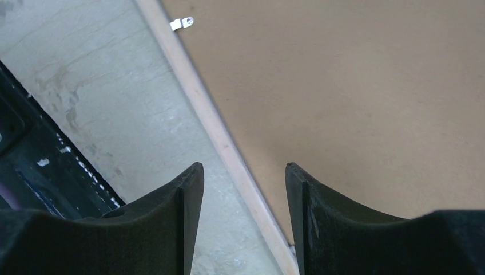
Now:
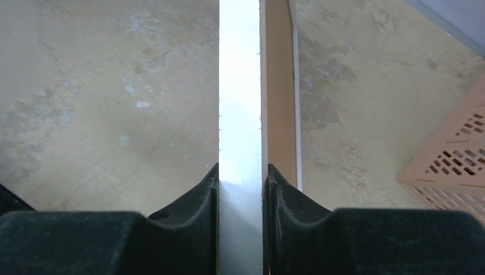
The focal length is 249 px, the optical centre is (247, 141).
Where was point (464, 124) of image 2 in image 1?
out of view
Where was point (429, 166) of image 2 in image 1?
out of view
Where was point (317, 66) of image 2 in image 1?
out of view
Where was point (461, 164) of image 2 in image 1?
out of view
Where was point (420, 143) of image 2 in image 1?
out of view
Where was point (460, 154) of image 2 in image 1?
out of view
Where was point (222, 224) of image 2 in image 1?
moved
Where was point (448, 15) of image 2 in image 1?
out of view
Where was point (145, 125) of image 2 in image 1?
out of view
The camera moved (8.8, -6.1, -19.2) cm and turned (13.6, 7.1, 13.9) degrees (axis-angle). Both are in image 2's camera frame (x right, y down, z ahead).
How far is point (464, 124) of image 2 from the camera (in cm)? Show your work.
In image 1: out of view, so can't triangulate
Estimated depth ≈ 39.6 cm
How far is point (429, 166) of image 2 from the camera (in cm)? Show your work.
In image 1: out of view, so can't triangulate
Estimated depth ≈ 38.8 cm
